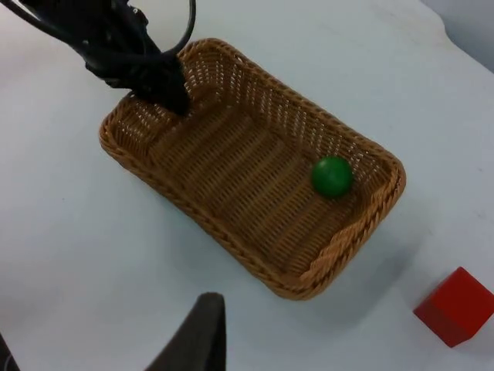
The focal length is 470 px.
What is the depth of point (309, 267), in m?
0.490
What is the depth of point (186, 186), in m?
0.532
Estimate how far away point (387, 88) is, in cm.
63.5
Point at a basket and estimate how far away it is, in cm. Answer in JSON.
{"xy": [232, 162], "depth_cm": 55.0}
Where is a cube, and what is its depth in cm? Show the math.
Position in the image: (455, 311)
Endpoints: (434, 332), (482, 284)
Size in the image = √((482 − 434)² + (332 − 284)²) = 68 px
Physical size ≈ 6.5 cm
Depth = focal length × physical size ÷ size in the image = 470 × 6.5 ÷ 68 = 44.9 cm
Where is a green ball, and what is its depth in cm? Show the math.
Position in the image: (332, 171)
Endpoints: (312, 177), (352, 177)
Size in the image = 352 − 312 = 40 px
Physical size ≈ 4.2 cm
Depth = focal length × physical size ÷ size in the image = 470 × 4.2 ÷ 40 = 49.4 cm
